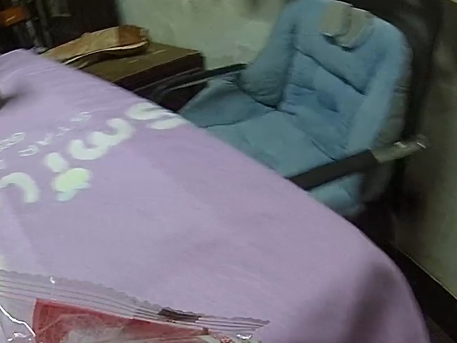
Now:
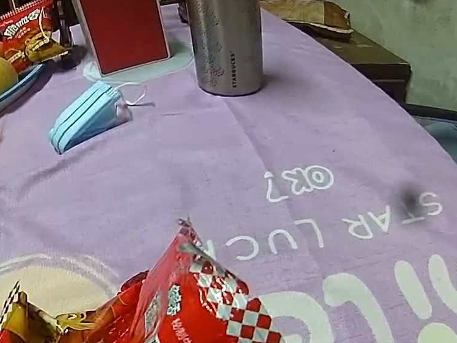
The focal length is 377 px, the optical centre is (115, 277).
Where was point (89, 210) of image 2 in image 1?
out of view
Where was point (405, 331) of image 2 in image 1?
[46, 181]
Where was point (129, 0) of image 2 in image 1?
out of view
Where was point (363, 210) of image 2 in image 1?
[35, 141]
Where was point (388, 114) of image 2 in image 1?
[79, 85]
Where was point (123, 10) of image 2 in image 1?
out of view
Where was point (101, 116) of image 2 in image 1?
out of view
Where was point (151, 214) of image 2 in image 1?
out of view
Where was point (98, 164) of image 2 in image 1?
out of view
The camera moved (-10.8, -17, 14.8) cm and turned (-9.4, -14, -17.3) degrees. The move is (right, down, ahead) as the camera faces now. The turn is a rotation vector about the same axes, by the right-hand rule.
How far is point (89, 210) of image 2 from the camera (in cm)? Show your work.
In image 1: out of view, so can't triangulate
Depth ≈ 27.4 cm
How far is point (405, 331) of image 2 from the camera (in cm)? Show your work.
In image 1: (46, 181)
Lens distortion: too large to triangulate
Depth ≈ 15.9 cm
